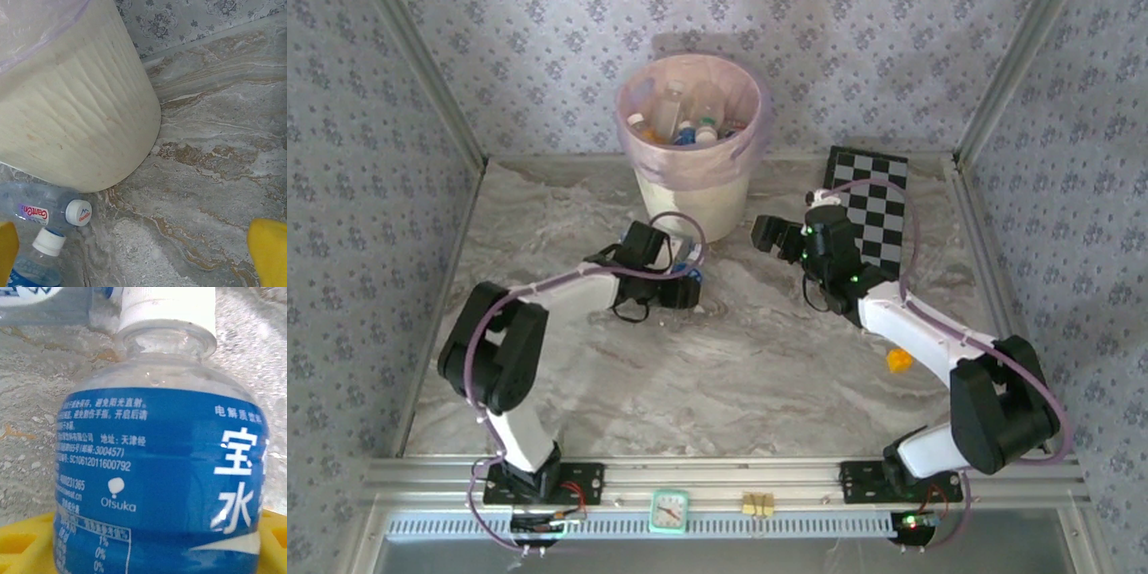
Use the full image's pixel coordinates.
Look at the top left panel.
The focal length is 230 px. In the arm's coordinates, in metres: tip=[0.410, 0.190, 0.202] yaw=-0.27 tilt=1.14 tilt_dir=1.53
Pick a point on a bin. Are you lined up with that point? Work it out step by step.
Bin: pixel (70, 113)
Spot straight below the gripper: (219, 278)
Offset right in the picture ≈ -0.074 m
Offset up in the picture ≈ 0.123 m
Picture right, in the arm's axes = (cos(yaw), sin(yaw)) = (cos(-0.27), sin(-0.27)) = (0.964, -0.267)
Picture up, in the arm's axes = (-sin(yaw), cos(yaw)) = (0.267, 0.964)
Move = offset right × picture right + offset up × picture up = -0.074 × (0.964, -0.267) + 0.123 × (0.267, 0.964) = (-0.038, 0.138) m
Target = tip + move = (0.410, 0.190) + (-0.038, 0.138) = (0.372, 0.328) m
Length of the move = √((-0.038)² + 0.138²) = 0.143 m
Lined up (within 0.02 m)? 0.143 ≥ 0.02, so no
